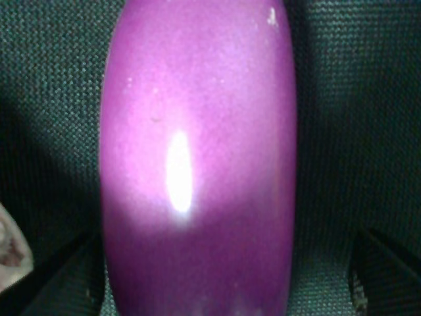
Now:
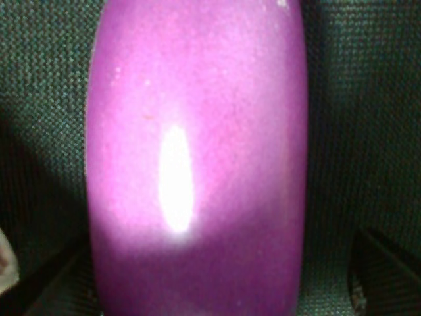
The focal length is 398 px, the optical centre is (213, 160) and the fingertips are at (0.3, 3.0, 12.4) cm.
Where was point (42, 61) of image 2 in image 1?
[57, 71]
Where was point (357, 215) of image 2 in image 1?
[346, 212]
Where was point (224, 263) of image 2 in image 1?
[222, 249]
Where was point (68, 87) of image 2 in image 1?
[80, 94]
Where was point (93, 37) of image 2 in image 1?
[105, 50]
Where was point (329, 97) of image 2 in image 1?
[318, 103]
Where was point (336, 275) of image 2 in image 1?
[327, 268]
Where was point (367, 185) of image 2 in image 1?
[354, 185]
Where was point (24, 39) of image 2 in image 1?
[41, 51]
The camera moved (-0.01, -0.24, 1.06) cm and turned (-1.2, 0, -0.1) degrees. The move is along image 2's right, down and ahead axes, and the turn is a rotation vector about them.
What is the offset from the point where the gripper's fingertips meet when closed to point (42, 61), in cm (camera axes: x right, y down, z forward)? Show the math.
Same point in image 1: (57, 71)
Lens distortion: small
Without the rotation = (57, 71) rotated by (1.2, 0, 0.1) degrees = (56, 62)
Shift in x = 56 − 42 = 14 px
Pixels from centre = 56 − 213 = -157 px
Depth = (focal length × move right − pixels from centre × move ahead) ÷ shift = (398 × (-0.01) − (-157) × 1.06) ÷ 14 = (-3.98 − (-166.42)) ÷ 14 = 162.44 ÷ 14 = 11.6 cm
Right of the camera = (x − centre x) × depth ÷ focal length = (42 − 213) × 11.6 ÷ 398 = -5.0 cm
Down from the camera = (y − centre y) × depth ÷ focal length = (61 − 160) × 11.6 ÷ 398 = -2.9 cm
From the fingertips = (right, down, depth) − fingertips = (-5.0, -2.9, 11.6) − (0.3, 3.0, 12.4) = (-5.3, -5.9, -0.8) cm
Is that point where the fingertips would close? no
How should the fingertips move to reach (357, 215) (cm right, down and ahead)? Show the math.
Same point in image 1: (346, 212)
Lens distortion: small
Without the rotation = (346, 212) rotated by (1.2, 0, 0.1) degrees = (346, 204)
Shift in x = 346 − 357 = -11 px
Pixels from centre = 346 − 213 = 133 px
Depth = (focal length × move right − pixels from centre × move ahead) ÷ shift = (398 × (-0.01) − 133 × 1.06) ÷ (-11) = (-3.98 − 140.98) ÷ (-11) = -144.96 ÷ (-11) = 13.2 cm
Right of the camera = (x − centre x) × depth ÷ focal length = (357 − 213) × 13.2 ÷ 398 = 4.8 cm
Down from the camera = (y − centre y) × depth ÷ focal length = (215 − 160) × 13.2 ÷ 398 = 1.8 cm
From the fingertips = (right, down, depth) − fingertips = (4.8, 1.8, 13.2) − (0.3, 3.0, 12.4) = (4.5, -1.2, 0.8) cm
Is that point where the fingertips would close? maybe
